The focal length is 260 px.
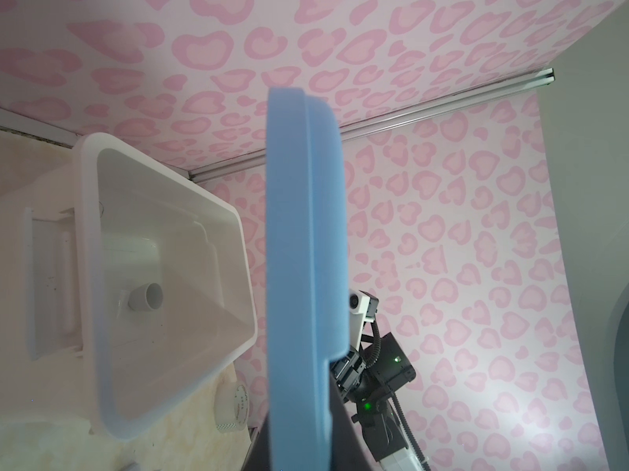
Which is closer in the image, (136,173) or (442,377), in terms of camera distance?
(136,173)

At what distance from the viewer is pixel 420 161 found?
0.73 meters

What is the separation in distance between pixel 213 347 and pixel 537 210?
0.85 meters

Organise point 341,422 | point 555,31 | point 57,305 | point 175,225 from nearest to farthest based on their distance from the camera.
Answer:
point 341,422, point 57,305, point 175,225, point 555,31

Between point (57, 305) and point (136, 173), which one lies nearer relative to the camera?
point (57, 305)

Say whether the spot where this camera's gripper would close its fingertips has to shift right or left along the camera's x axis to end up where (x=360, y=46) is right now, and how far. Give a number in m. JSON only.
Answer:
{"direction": "right", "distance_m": 0.074}

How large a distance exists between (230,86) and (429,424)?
93.9cm

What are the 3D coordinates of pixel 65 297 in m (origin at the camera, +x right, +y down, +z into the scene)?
(-0.183, 0.043, 0.186)

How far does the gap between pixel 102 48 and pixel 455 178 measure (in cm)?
76.1

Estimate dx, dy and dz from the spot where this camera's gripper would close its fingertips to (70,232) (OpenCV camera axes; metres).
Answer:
(-0.180, -0.053, 0.098)

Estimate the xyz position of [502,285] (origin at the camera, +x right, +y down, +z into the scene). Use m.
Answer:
(0.514, 0.129, 0.745)

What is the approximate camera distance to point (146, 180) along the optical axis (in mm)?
294

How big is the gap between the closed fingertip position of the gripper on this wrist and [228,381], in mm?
688

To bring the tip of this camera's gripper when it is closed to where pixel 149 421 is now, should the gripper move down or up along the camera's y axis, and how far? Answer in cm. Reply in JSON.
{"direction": "down", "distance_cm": 9.1}

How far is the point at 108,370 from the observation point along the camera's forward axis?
0.598 feet

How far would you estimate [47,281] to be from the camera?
0.588ft

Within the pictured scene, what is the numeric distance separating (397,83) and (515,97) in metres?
0.38

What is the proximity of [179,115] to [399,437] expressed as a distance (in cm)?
60.8

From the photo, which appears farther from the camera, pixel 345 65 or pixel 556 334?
pixel 556 334

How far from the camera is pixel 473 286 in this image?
74.9cm

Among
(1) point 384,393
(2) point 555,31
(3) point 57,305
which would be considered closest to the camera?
(3) point 57,305

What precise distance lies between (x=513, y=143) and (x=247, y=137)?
687mm

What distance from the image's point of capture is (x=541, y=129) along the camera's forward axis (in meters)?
0.71

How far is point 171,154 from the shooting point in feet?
1.93

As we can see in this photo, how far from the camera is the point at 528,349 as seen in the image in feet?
2.46

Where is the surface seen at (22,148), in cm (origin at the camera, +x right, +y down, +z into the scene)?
(-35.5, -9.9, 30.4)

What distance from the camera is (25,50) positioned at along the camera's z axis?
0.25 metres
